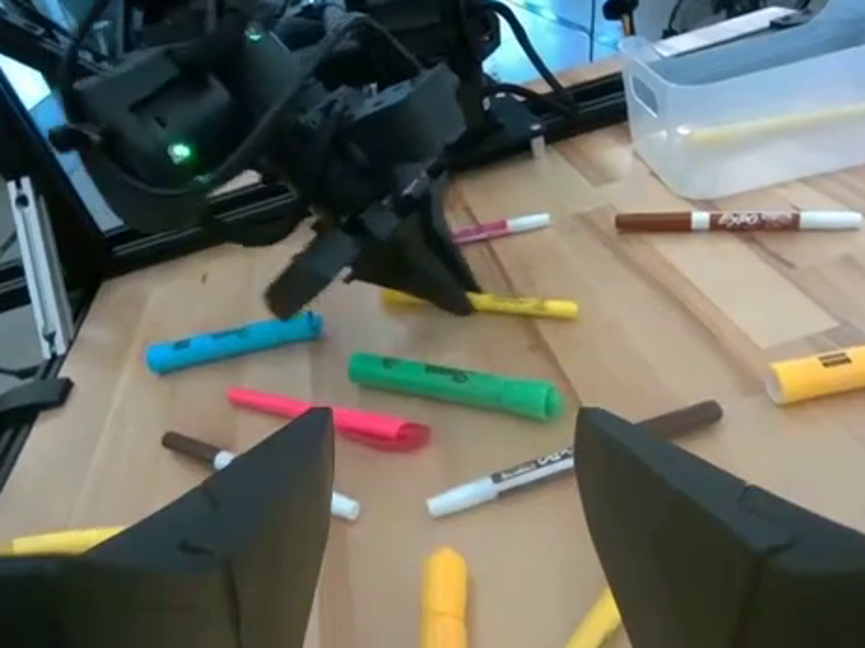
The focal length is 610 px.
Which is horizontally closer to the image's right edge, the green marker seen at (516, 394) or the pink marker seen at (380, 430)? the green marker
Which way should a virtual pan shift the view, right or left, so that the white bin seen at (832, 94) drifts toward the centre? right
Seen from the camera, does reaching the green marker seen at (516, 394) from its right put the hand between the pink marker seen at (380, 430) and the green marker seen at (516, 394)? no
